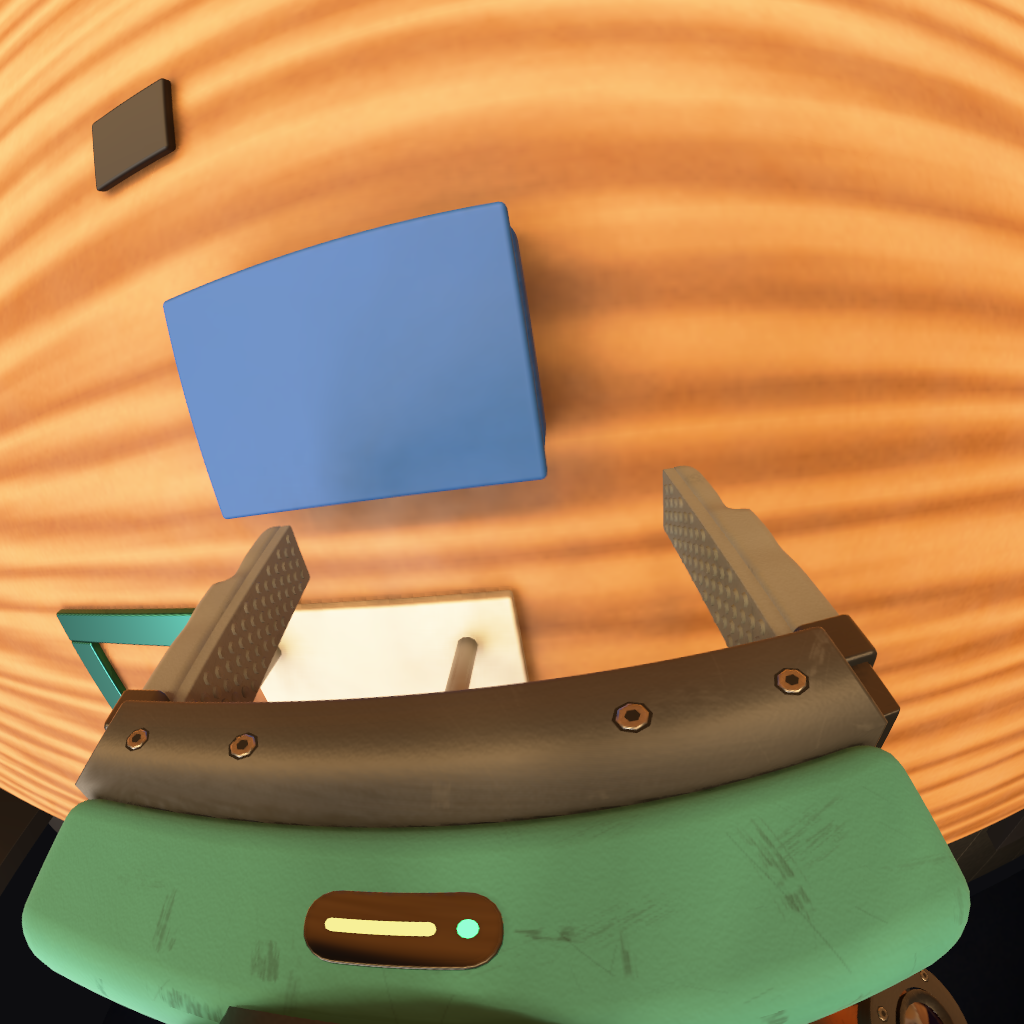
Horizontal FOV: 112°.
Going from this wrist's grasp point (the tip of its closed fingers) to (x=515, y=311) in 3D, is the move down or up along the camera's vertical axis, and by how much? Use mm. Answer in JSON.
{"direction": "up", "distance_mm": 64}

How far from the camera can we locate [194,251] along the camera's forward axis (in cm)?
18.1

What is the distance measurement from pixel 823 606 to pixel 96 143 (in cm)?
32.7

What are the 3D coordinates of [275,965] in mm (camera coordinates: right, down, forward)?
(-22, 42, 32)

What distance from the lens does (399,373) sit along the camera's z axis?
160 mm

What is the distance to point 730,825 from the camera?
0.041 m

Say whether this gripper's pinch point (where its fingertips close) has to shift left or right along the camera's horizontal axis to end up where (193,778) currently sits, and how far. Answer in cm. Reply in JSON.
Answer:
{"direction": "left", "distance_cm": 3.1}

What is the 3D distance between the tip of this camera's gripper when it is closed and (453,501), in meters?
0.071

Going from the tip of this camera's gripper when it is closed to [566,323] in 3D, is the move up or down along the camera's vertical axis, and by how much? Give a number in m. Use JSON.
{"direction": "up", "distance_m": 0.075}

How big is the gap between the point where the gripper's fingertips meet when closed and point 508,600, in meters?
0.086

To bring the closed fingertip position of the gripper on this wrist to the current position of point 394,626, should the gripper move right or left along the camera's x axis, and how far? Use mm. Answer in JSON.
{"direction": "left", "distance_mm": 45}

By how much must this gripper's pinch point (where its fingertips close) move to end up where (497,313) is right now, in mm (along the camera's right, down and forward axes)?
(6, -64, -3)

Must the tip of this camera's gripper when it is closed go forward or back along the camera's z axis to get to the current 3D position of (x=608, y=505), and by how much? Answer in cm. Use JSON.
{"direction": "forward", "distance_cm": 6.4}

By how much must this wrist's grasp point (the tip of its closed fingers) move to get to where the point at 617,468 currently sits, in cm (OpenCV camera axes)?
(5.3, -2.2, 5.7)

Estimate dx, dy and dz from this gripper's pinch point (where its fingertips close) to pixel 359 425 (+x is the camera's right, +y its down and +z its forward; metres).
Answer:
(-0.040, -0.033, 0.016)

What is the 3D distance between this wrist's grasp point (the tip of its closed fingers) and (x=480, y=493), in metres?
0.067

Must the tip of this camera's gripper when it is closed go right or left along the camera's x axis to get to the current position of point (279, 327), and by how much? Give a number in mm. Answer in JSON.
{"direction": "left", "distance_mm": 67}

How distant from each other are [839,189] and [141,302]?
0.308 meters

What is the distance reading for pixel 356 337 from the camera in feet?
0.510

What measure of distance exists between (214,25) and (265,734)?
275 mm
